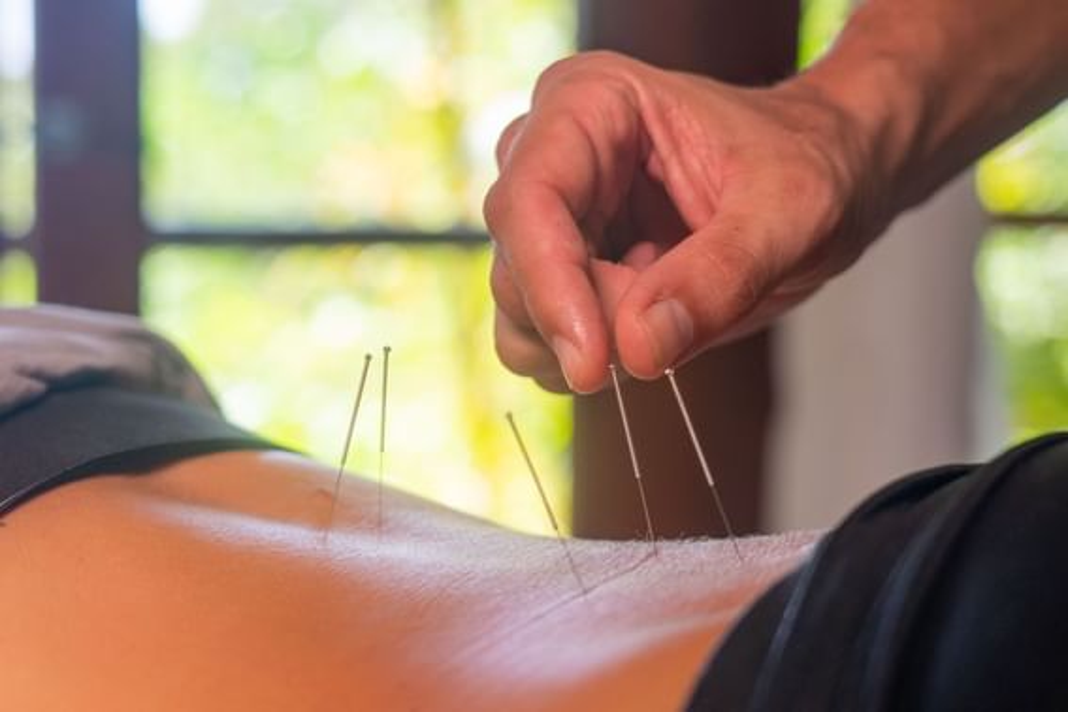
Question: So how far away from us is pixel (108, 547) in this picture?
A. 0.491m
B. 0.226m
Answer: A. 0.491m

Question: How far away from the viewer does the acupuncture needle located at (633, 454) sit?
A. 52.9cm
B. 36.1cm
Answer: A. 52.9cm

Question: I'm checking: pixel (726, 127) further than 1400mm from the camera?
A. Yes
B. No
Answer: B. No

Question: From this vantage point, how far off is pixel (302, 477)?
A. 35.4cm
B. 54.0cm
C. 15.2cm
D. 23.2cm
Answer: B. 54.0cm

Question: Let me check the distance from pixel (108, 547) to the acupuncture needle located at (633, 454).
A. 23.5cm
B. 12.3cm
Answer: B. 12.3cm

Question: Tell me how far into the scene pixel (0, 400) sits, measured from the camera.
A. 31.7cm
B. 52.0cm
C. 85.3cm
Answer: B. 52.0cm

